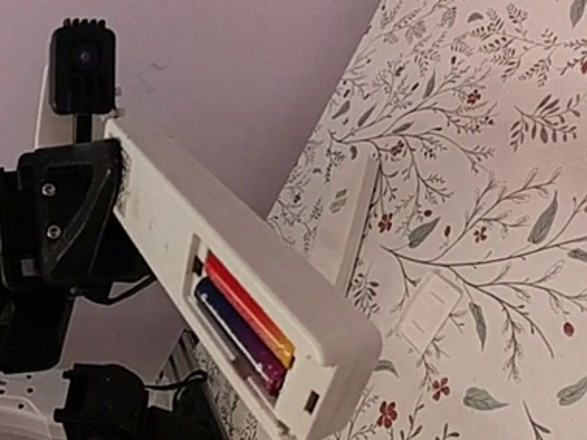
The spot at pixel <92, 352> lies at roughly 0.674 meters from the camera.
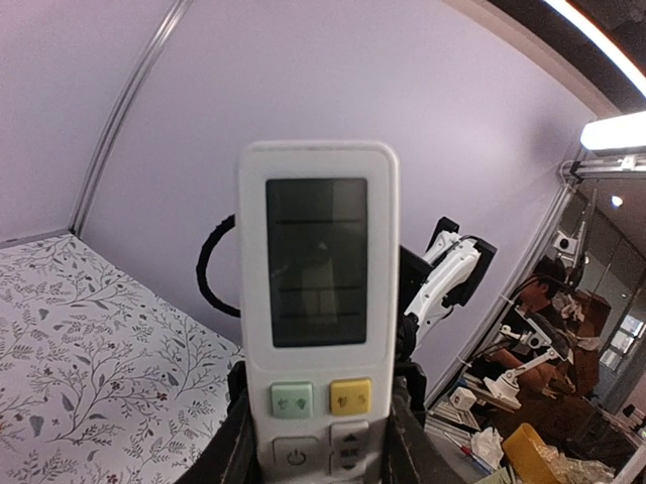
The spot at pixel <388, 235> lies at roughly 0.077 meters from the camera.
